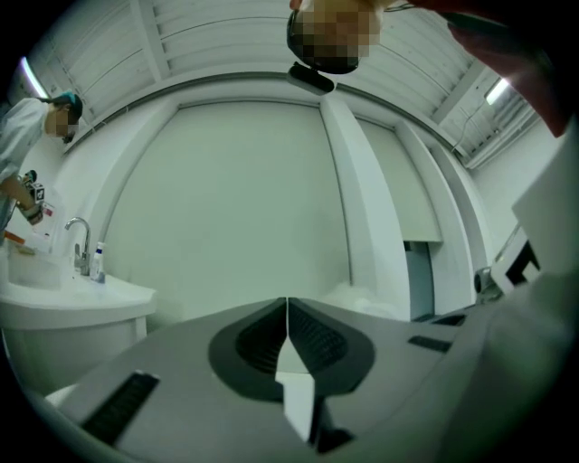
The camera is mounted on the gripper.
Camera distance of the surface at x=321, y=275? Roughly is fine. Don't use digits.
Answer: fifty-six centimetres
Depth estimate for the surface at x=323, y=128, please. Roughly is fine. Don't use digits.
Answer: eighty-eight centimetres
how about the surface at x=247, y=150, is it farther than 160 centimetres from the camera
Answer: no
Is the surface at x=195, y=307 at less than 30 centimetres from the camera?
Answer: no
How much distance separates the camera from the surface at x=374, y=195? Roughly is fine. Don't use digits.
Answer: sixty centimetres
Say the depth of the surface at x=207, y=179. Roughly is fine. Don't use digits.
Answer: sixty-one centimetres
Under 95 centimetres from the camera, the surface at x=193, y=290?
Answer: yes
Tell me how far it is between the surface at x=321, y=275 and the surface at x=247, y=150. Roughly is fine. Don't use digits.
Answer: seventy-seven centimetres
